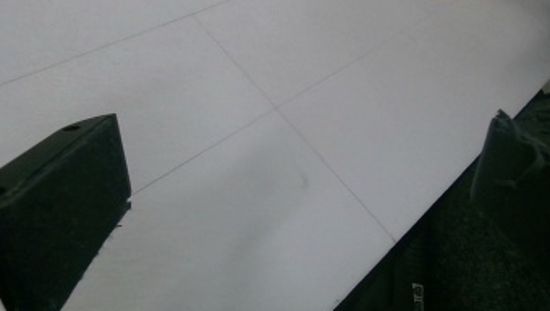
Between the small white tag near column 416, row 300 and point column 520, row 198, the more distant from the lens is the small white tag near column 416, row 300.
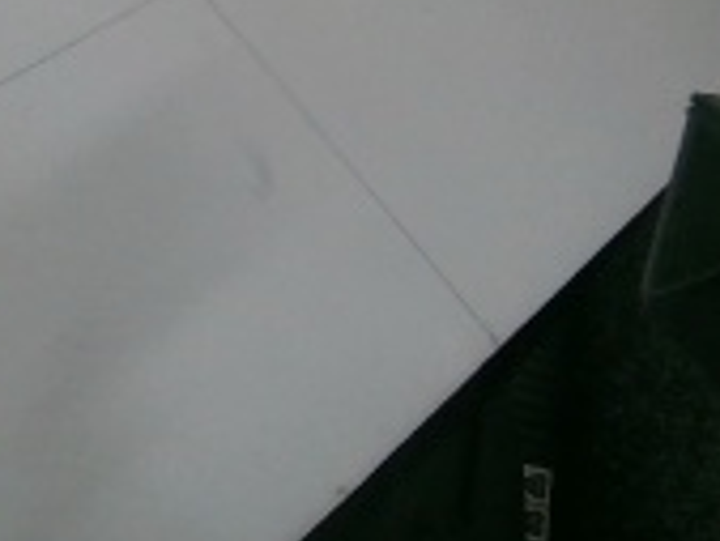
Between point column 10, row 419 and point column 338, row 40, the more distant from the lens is point column 338, row 40.
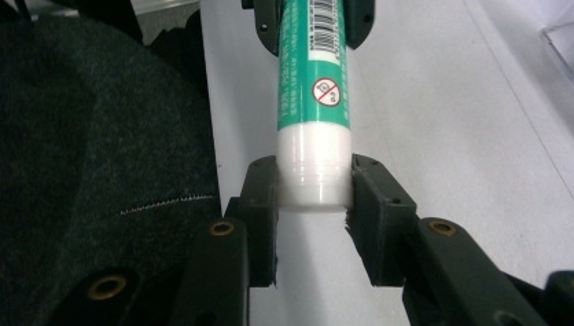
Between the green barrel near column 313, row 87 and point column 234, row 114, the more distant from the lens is point column 234, row 114.
